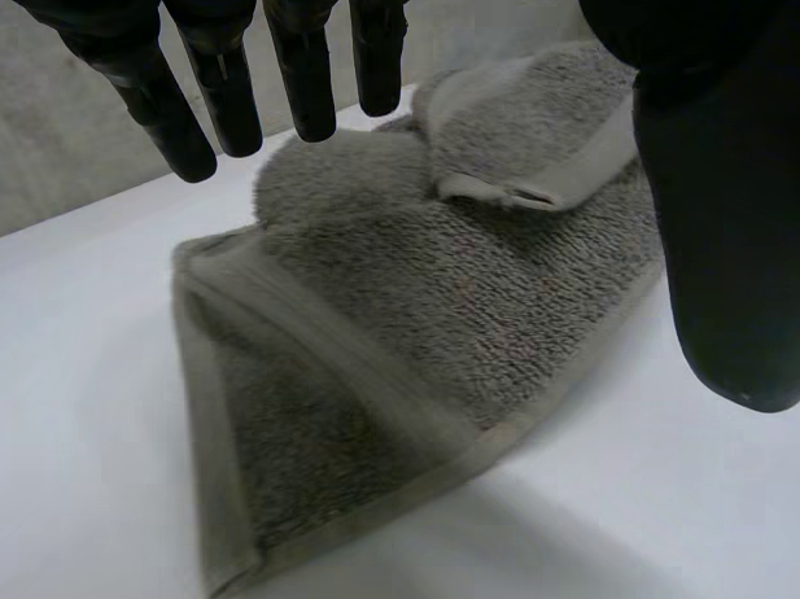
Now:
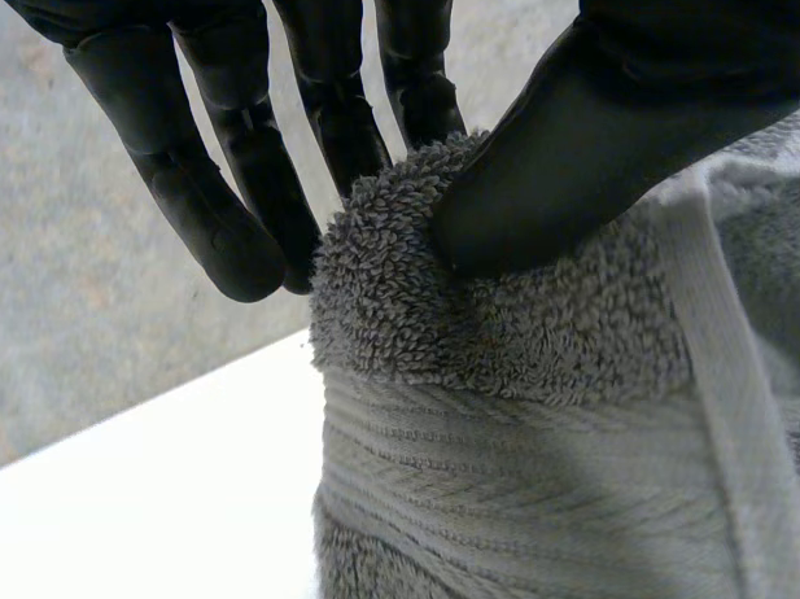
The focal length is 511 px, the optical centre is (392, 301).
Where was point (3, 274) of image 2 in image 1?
out of view
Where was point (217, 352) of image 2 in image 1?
out of view
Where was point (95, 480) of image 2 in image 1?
out of view
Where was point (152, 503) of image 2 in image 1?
out of view
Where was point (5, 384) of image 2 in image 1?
out of view
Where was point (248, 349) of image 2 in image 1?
out of view
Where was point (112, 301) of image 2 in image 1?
out of view
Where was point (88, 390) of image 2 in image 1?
out of view
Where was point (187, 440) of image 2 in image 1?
out of view
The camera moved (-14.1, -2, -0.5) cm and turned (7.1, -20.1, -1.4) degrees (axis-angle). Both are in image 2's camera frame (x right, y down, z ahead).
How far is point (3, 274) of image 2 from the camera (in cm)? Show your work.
Same point in image 1: out of view, so can't triangulate
Estimated depth ≈ 56.6 cm
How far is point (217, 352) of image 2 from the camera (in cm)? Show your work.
Same point in image 1: out of view, so can't triangulate
Estimated depth ≈ 66.6 cm
